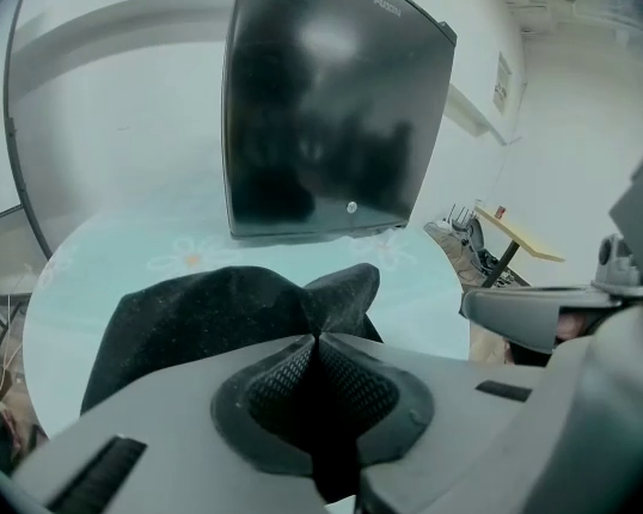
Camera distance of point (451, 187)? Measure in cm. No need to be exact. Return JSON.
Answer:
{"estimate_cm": 148}
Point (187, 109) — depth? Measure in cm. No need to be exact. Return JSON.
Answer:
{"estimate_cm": 47}
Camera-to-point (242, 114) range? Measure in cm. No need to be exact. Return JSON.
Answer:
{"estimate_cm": 17}
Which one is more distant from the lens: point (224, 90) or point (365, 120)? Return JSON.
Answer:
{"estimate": "point (365, 120)"}
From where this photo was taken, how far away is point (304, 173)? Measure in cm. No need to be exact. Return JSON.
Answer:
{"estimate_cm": 25}
